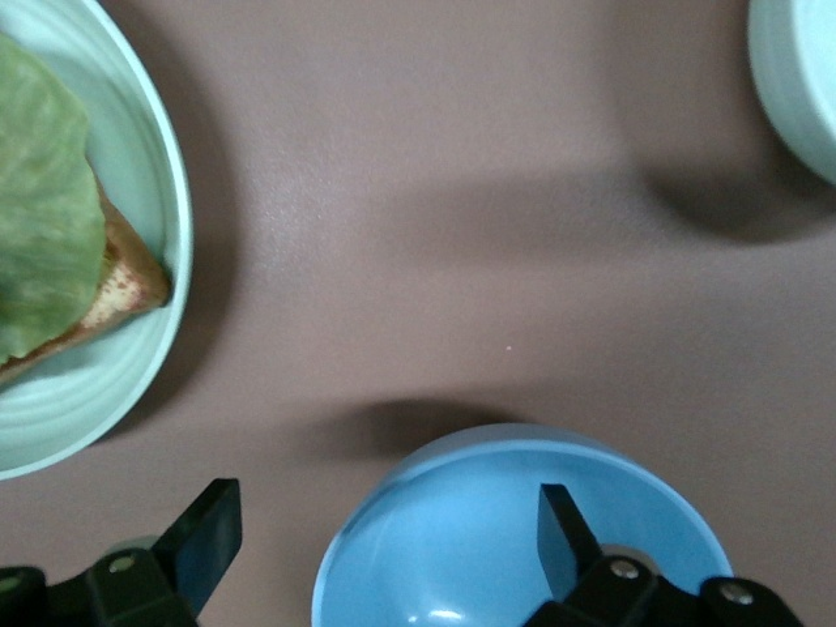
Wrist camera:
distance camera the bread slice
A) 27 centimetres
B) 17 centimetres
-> B) 17 centimetres
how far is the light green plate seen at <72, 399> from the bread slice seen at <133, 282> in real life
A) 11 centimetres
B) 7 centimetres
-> B) 7 centimetres
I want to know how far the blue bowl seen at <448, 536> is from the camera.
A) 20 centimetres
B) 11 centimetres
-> A) 20 centimetres
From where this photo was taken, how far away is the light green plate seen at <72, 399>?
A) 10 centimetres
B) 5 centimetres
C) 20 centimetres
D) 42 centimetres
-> C) 20 centimetres
